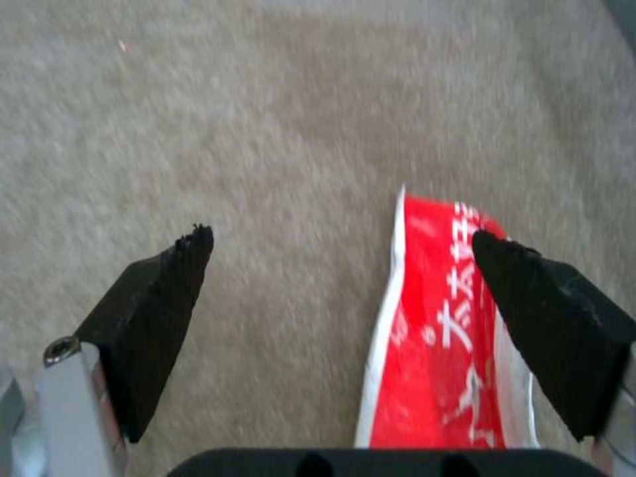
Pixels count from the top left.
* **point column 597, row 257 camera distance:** 246 millimetres.
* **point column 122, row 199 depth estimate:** 232 millimetres.
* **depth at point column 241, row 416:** 181 millimetres.
